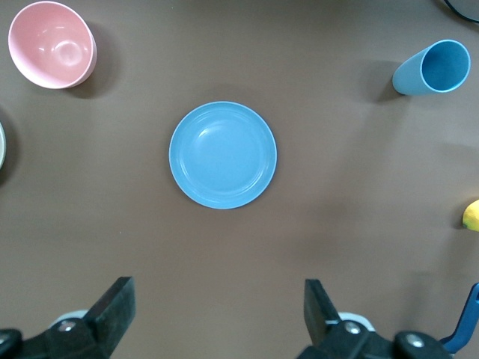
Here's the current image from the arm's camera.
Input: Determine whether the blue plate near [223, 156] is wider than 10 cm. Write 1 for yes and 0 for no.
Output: 1
